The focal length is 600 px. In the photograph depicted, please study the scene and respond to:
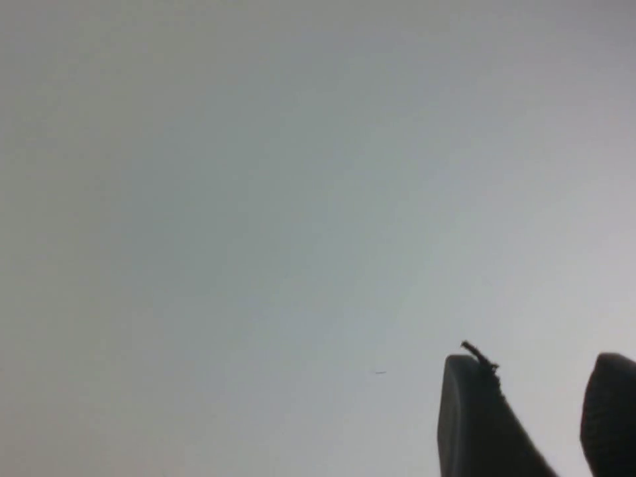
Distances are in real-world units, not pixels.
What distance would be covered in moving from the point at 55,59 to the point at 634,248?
377 millimetres

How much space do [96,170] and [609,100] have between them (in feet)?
1.045

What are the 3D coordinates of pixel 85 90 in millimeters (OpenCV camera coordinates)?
(-136, -87, 350)

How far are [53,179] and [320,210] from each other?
0.161 meters

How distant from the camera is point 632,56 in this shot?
379 millimetres

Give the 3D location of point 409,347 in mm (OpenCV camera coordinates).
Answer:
(60, 71, 390)

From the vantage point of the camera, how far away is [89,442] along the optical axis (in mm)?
383

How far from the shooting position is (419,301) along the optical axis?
386 millimetres

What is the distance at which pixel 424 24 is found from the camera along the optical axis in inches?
14.31

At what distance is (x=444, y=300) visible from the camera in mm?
388

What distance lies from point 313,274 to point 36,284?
16.9cm

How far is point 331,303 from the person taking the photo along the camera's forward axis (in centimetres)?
38.1

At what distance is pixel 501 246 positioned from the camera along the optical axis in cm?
38.6

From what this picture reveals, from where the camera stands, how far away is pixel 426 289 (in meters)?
0.386

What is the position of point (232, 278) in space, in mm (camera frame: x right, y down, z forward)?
(-53, 25, 373)

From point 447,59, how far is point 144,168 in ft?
0.640

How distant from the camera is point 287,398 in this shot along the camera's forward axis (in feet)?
1.279

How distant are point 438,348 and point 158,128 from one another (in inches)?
8.86
